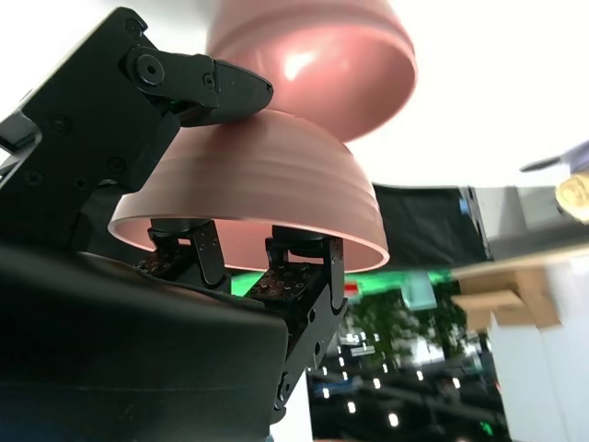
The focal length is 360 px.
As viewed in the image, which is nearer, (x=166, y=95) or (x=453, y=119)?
(x=166, y=95)

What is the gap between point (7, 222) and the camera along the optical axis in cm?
6.0

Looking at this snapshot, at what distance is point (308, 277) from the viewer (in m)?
0.130

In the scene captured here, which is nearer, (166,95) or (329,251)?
(166,95)

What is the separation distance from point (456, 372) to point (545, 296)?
3459 mm

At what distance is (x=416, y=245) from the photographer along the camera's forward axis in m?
0.930

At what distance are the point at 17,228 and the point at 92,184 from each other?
0.015m

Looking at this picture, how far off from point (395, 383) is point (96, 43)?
18.532 ft

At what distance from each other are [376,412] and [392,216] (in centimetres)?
498.9

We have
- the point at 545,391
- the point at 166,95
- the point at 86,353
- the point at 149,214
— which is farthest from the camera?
the point at 545,391

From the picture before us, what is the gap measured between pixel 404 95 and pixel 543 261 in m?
1.771

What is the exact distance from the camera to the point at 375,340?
12.798 feet

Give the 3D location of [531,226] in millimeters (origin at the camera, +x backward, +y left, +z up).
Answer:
(-1543, -1006, -11)

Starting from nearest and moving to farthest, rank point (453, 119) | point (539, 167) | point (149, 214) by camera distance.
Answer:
1. point (149, 214)
2. point (453, 119)
3. point (539, 167)

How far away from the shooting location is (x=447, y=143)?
0.428m

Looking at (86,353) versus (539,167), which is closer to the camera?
(86,353)

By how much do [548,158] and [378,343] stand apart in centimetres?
366.7

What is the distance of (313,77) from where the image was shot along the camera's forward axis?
250 millimetres

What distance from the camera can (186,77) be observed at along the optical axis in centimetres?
9.0

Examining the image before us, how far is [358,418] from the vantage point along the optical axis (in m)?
5.072

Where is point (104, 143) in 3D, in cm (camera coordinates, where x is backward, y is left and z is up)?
(-7.2, 3.9, 1.6)

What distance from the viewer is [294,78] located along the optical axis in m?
0.251

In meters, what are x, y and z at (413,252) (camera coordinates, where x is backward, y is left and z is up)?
(-0.933, -0.300, -0.075)
